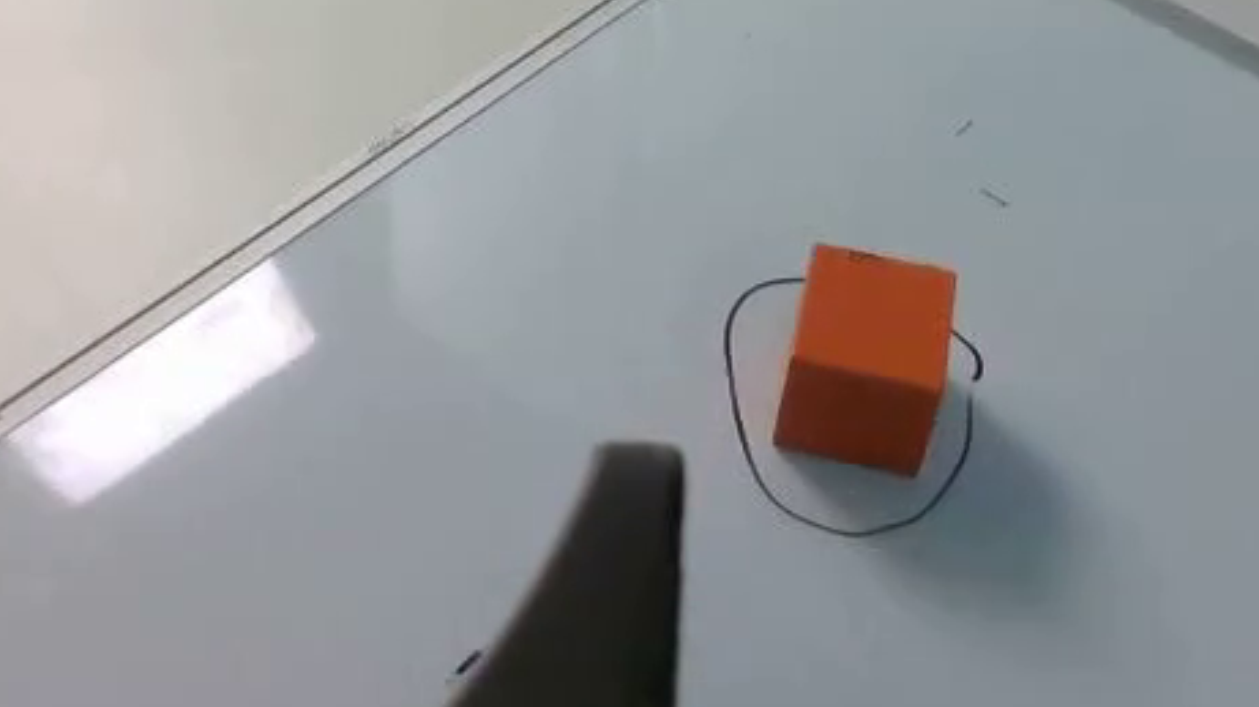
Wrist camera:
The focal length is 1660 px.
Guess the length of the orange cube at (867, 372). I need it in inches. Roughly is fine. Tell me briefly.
Maybe 3 in.
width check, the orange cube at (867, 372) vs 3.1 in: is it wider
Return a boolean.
false
